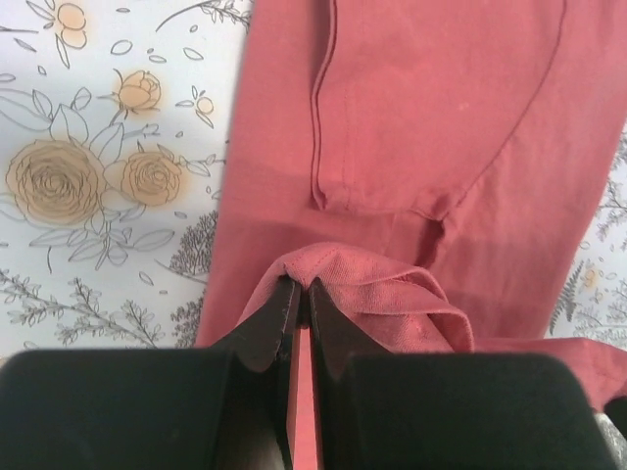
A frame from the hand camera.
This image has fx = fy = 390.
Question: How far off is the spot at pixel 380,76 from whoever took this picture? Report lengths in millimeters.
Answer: It's about 207 mm away.

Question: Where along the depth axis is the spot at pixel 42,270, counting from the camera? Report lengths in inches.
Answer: The depth is 7.1 in.

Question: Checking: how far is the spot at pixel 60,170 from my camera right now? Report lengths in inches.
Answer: The spot at pixel 60,170 sits about 6.8 in away.

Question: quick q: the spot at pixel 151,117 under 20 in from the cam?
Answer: Yes

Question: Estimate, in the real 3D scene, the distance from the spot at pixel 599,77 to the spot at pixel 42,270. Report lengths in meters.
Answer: Close to 0.341 m.

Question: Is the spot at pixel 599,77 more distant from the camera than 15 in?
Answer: No

